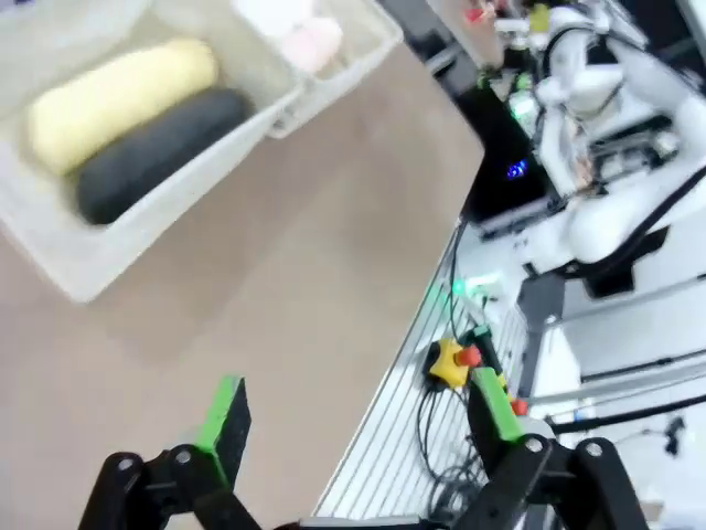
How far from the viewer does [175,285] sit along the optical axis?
0.366 m

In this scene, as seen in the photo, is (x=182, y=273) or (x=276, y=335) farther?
(x=276, y=335)

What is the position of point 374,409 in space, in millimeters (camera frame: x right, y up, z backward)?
(39, -241, -673)

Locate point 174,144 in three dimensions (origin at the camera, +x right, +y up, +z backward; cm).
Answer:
(-16.4, 11.8, -33.2)

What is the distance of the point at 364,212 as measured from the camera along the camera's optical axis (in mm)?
577

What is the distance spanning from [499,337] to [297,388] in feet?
2.473

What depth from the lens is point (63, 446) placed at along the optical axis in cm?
24.8

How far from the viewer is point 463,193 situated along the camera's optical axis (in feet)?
2.648

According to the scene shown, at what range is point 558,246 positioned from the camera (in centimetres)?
79.9

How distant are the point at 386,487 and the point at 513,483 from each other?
0.638 m

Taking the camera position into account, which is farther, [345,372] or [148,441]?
[345,372]

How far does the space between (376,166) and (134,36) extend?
41.1cm

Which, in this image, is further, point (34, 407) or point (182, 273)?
point (182, 273)

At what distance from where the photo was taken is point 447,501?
0.707 metres

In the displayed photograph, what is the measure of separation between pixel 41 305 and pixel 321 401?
1.021 feet

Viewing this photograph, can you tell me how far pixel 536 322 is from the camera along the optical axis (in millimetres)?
1195

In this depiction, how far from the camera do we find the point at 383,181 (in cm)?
62.8
